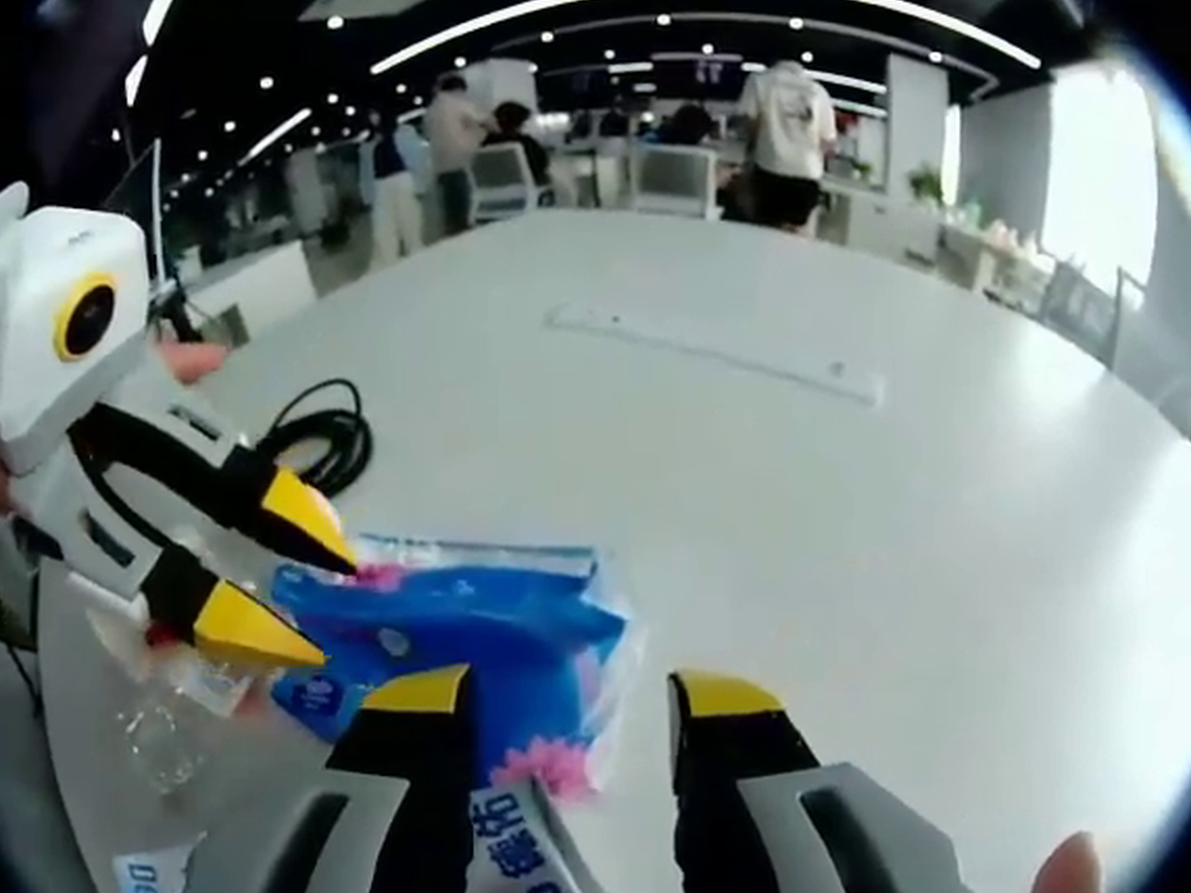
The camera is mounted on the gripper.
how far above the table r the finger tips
The drop is 1.3 in.

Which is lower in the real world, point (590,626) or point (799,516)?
It's point (799,516).

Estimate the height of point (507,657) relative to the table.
Its height is 0.9 in.

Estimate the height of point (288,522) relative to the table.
Its height is 2.6 in.

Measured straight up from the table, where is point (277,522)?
It's 2.6 in up.

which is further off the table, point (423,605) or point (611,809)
Point (423,605) is higher.

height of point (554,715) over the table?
Its height is 0.7 in.

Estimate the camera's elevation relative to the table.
It's 6.4 in up.

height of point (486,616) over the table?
Its height is 1.3 in.

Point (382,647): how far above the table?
It's 0.7 in up.

